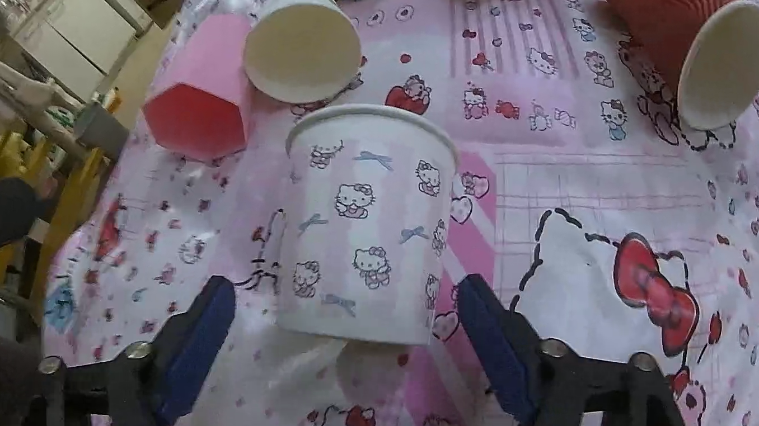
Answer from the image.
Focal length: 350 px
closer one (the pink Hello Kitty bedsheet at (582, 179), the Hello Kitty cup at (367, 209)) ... The Hello Kitty cup
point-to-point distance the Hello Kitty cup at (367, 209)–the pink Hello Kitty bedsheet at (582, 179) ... 11.4 cm
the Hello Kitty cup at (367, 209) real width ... 5.3 cm
